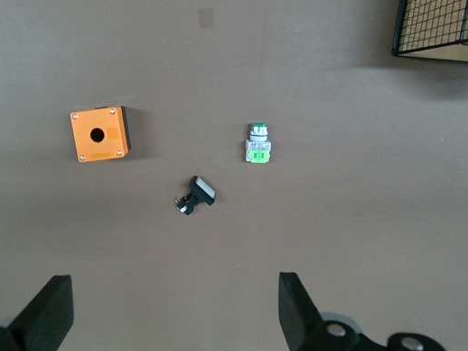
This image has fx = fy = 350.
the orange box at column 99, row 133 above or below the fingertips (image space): Above.
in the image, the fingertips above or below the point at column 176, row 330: Above.
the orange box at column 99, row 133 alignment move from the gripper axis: Left by 14.3 cm, up by 5.4 cm.
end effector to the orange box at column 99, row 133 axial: 37.8 cm.
